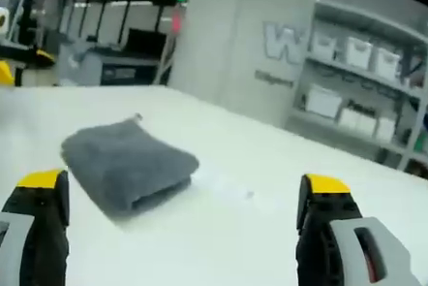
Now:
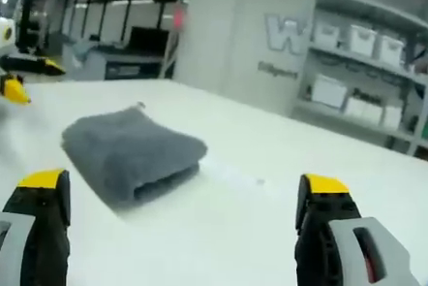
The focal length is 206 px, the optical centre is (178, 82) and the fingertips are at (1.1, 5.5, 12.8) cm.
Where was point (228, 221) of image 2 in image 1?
[218, 231]
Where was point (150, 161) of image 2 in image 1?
[147, 174]
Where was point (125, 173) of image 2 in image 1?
[124, 185]
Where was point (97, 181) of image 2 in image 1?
[96, 192]
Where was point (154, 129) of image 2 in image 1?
[151, 142]
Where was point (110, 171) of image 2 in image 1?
[110, 182]
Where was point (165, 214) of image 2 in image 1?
[161, 225]
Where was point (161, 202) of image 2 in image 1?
[157, 212]
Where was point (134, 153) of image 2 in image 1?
[132, 166]
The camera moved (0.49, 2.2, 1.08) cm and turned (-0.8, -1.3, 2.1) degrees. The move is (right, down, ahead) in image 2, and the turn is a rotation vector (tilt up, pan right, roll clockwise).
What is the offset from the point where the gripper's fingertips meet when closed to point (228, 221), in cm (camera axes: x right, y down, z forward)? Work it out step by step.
Same point in image 1: (218, 231)
Lens distortion: too large to triangulate
Estimated depth ≈ 21.2 cm
Right of the camera ≈ 6.3 cm
Down from the camera ≈ 17.6 cm
Offset = (right, down, depth) − fingertips = (6.3, 17.6, 21.2) − (1.1, 5.5, 12.8) = (5.2, 12.1, 8.4) cm
Between the fingers? no
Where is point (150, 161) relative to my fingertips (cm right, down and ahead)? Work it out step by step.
Same point in image 1: (147, 174)
Lens distortion: too large to triangulate
Estimated depth ≈ 25.1 cm
Right of the camera ≈ -3.6 cm
Down from the camera ≈ 10.2 cm
Offset = (right, down, depth) − fingertips = (-3.6, 10.2, 25.1) − (1.1, 5.5, 12.8) = (-4.7, 4.7, 12.3) cm
Between the fingers? no
